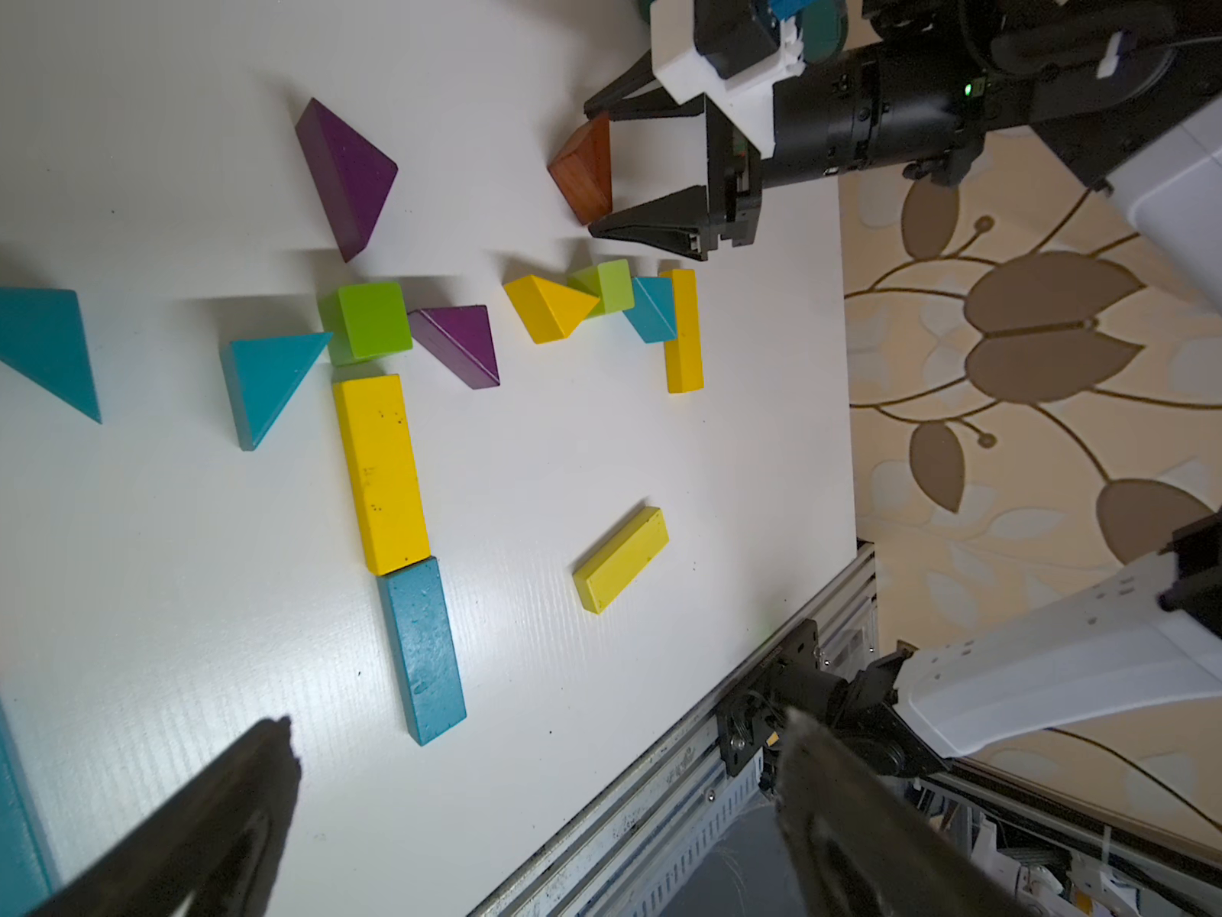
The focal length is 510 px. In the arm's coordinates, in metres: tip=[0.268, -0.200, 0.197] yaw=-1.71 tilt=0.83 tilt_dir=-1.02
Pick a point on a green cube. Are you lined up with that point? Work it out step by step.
Green cube: at (363, 313)
Going straight down, the gripper lands at: (281, 582)
Offset right in the picture ≈ 0.025 m
Offset up in the picture ≈ 0.113 m
Picture right, in the arm's axes = (cos(yaw), sin(yaw)) = (cos(-1.71), sin(-1.71)) = (-0.139, -0.990)
Picture up, in the arm's axes = (-sin(yaw), cos(yaw)) = (0.990, -0.139)
Move = offset right × picture right + offset up × picture up = 0.025 × (-0.139, -0.990) + 0.113 × (0.990, -0.139) = (0.108, -0.040) m
New position = tip + move = (0.268, -0.200) + (0.108, -0.040) = (0.376, -0.240) m
Distance to move = √(0.108² + (-0.040)²) = 0.115 m
Lined up (within 0.02 m)? 0.115 ≥ 0.02, so no
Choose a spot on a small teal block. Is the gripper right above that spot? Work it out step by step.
Small teal block: at (414, 603)
Going straight down, the gripper lands at: (281, 582)
Offset right in the picture ≈ 0.060 m
Offset up in the picture ≈ -0.017 m
Picture right, in the arm's axes = (cos(yaw), sin(yaw)) = (cos(-1.71), sin(-1.71)) = (-0.139, -0.990)
Picture up, in the arm's axes = (-sin(yaw), cos(yaw)) = (0.990, -0.139)
Move = offset right × picture right + offset up × picture up = 0.060 × (-0.139, -0.990) + (-0.017) × (0.990, -0.139) = (-0.025, -0.057) m
New position = tip + move = (0.268, -0.200) + (-0.025, -0.057) = (0.243, -0.257) m
Distance to move = √((-0.025)² + (-0.057)²) = 0.062 m
Lined up (within 0.02 m)? 0.062 ≥ 0.02, so no
